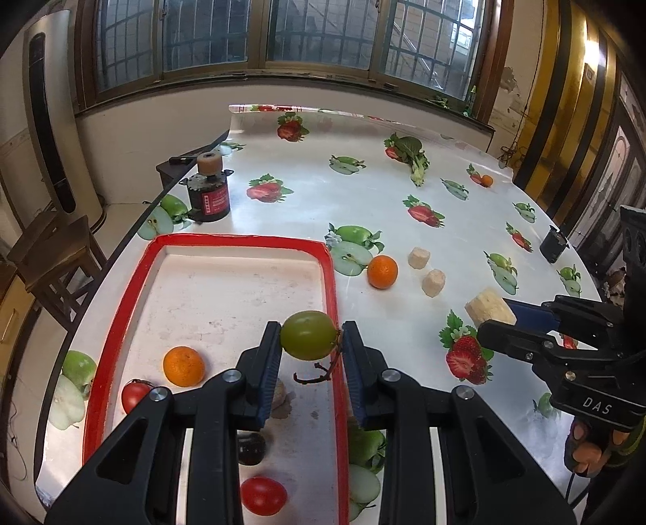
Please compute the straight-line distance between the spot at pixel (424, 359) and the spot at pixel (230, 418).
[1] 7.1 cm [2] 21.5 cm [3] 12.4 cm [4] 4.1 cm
2

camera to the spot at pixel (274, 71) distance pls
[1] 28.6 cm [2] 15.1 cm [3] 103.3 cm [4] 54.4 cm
3

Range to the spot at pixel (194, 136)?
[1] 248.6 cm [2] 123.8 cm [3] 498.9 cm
2

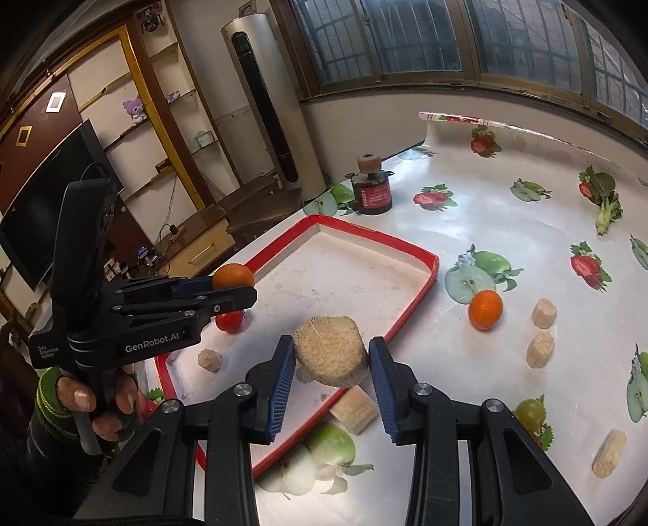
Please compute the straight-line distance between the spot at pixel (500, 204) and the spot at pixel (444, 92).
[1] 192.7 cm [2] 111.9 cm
2

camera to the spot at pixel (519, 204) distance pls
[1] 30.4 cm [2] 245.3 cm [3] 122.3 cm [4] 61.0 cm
1

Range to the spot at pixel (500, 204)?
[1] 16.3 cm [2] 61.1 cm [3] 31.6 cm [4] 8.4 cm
3

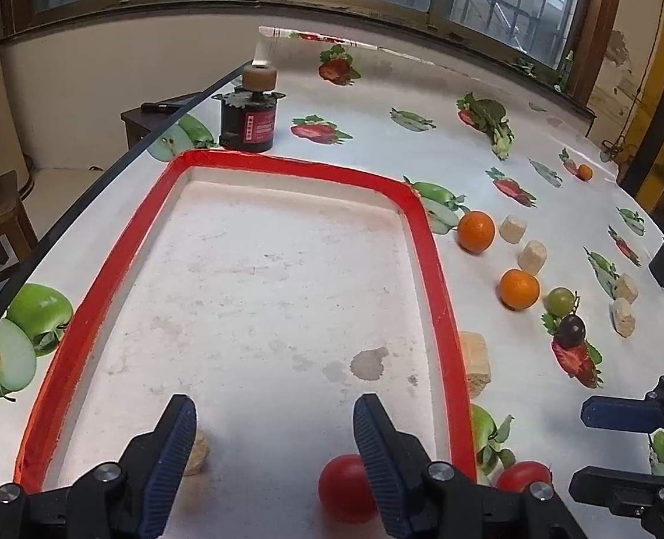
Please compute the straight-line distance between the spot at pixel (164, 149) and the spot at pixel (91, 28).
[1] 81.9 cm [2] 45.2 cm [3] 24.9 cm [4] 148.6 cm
4

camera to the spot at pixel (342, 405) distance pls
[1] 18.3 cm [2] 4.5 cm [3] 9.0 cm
1

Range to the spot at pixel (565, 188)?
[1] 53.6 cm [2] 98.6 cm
1

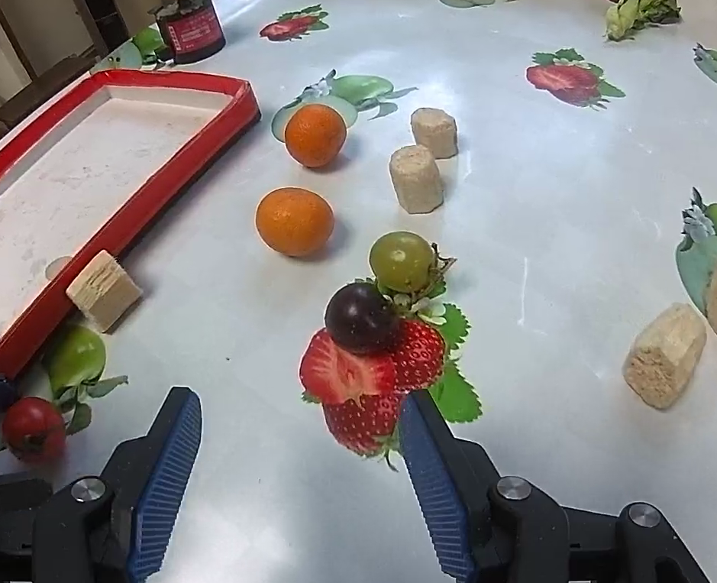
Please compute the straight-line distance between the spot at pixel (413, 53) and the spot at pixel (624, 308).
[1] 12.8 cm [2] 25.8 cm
2

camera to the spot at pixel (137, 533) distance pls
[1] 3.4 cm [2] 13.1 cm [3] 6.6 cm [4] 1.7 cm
3

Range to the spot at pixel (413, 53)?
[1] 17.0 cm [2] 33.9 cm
2

